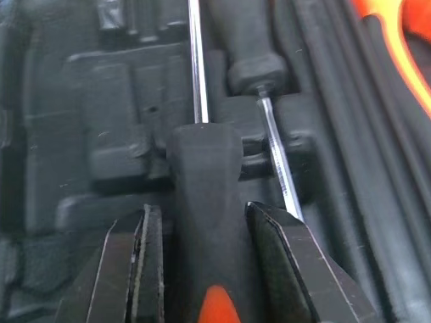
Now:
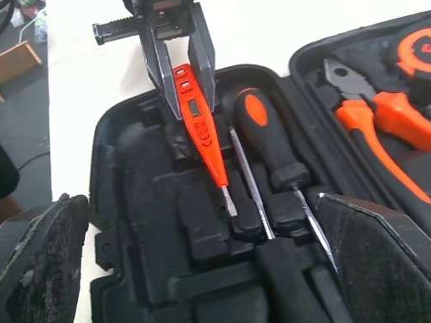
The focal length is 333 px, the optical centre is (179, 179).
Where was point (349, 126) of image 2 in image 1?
[365, 10]
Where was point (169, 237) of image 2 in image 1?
[72, 142]
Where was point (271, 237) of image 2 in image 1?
hidden
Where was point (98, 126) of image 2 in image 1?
out of view
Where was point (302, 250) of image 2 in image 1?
[250, 186]
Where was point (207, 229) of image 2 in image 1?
[119, 136]
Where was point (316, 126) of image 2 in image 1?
[314, 3]
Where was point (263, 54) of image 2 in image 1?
out of view
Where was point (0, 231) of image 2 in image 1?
on the gripper
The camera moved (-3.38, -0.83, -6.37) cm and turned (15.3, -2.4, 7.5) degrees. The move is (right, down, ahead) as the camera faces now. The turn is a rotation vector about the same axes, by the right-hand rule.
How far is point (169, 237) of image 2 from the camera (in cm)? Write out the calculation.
Match in image 1: (72, 142)
Lens distortion: small
With the camera's turn undone = (72, 142) rotated by (-15.3, 2.4, -7.5) degrees = (88, 245)
Parallax in x = 88 - 169 = -81 px
Pixels from centre = 88 - 179 = -91 px
Depth = (focal length * move right - pixels from centre * move ahead) / parallax = (333 * (-3.38) - (-91) * (-6.37)) / (-81) = (-1125.54 - 579.67) / (-81) = -1705.21 / (-81) = 21.1 cm
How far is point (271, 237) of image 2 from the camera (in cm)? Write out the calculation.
Match in image 1: hidden, so can't triangulate
Depth ~ 18.5 cm
